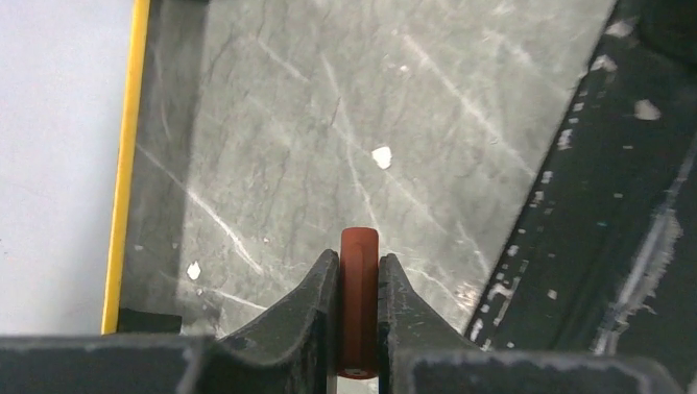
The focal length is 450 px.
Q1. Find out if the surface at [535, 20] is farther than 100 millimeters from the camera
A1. Yes.

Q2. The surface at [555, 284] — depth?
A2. 214 millimeters.

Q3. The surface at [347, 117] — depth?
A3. 219 millimeters.

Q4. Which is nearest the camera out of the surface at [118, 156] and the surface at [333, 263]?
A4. The surface at [333, 263].

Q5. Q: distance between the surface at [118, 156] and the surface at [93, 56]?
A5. 39 millimeters.

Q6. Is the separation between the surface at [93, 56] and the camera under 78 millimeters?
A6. No.

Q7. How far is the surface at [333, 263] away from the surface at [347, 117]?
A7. 107 millimeters.

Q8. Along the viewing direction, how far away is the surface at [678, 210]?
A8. 208 millimeters.

